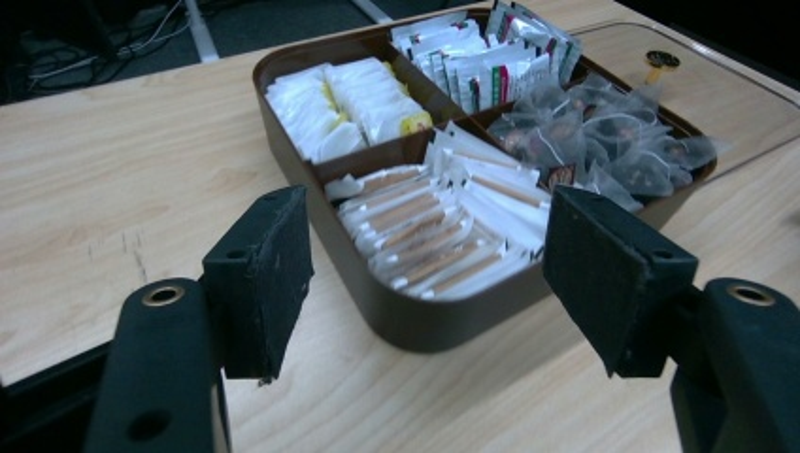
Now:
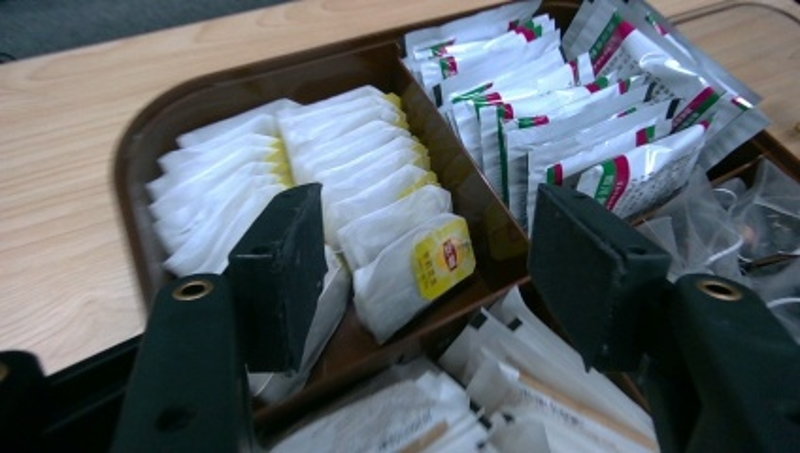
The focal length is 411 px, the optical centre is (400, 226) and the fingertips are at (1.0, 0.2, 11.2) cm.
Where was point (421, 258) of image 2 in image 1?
[405, 127]
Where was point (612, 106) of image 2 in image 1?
[503, 51]
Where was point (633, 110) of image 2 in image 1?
[515, 52]
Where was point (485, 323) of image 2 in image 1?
[436, 135]
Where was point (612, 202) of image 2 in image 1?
[504, 92]
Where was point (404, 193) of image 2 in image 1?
[394, 100]
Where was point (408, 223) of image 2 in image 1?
[398, 113]
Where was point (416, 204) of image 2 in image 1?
[402, 106]
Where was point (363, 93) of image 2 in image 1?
[369, 61]
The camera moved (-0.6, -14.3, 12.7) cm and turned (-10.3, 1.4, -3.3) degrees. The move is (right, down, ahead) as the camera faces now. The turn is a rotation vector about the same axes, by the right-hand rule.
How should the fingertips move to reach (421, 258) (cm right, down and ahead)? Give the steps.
In image 1: (405, 127)
Lens distortion: small
With the camera's turn undone = (405, 127) rotated by (10.3, -1.4, 3.3) degrees = (403, 45)
Shift in y = 45 - 258 = -213 px
Pixels from centre = 45 - 226 = -181 px
Depth = (focal length × move down - pixels from centre × move ahead) / shift = (411 × (-14.3) - (-181) × 12.7) / (-213) = (-5877.3 - (-2298.7)) / (-213) = -3578.6 / (-213) = 16.8 cm
Right of the camera = (x - centre x) × depth / focal length = (421 - 400) × 16.8 / 411 = 0.9 cm
Down from the camera = (y - centre y) × depth / focal length = (258 - 226) × 16.8 / 411 = 1.3 cm
Offset = (right, down, depth) - fingertips = (0.9, 1.3, 16.8) - (1.0, 0.2, 11.2) = (-0.1, 1.1, 5.6) cm
Between the fingers? no
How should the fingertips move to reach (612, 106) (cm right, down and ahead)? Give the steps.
In image 1: (503, 51)
Lens distortion: small
With the camera's turn undone = (503, 51) rotated by (10.3, -1.4, 3.3) degrees = (515, -36)
Shift in y = -36 - 106 = -142 px
Pixels from centre = -36 - 226 = -262 px
Depth = (focal length × move down - pixels from centre × move ahead) / shift = (411 × (-14.3) - (-262) × 12.7) / (-142) = (-5877.3 - (-3327.4)) / (-142) = -2549.9 / (-142) = 18.0 cm
Right of the camera = (x - centre x) × depth / focal length = (612 - 400) × 18.0 / 411 = 9.3 cm
Down from the camera = (y - centre y) × depth / focal length = (106 - 226) × 18.0 / 411 = -5.3 cm
Offset = (right, down, depth) - fingertips = (9.3, -5.3, 18.0) - (1.0, 0.2, 11.2) = (8.3, -5.5, 6.8) cm
Between the fingers? no
